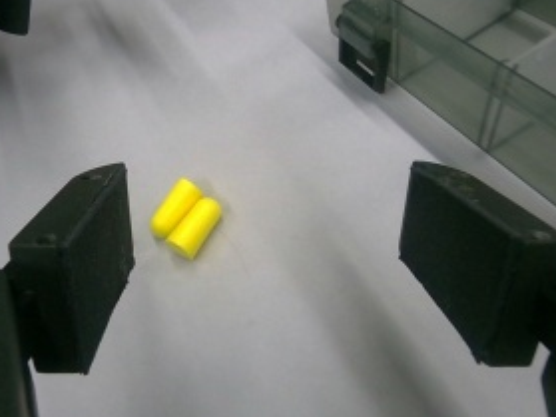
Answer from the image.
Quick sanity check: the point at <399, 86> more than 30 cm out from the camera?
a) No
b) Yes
a)
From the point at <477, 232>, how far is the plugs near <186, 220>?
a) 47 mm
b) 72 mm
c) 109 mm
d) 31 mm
c)
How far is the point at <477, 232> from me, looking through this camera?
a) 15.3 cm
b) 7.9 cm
b)
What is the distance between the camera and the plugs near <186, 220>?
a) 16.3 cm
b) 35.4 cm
a)
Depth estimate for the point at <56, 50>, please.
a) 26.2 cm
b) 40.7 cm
a)
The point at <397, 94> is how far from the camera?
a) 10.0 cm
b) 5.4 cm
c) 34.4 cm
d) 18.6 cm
d)
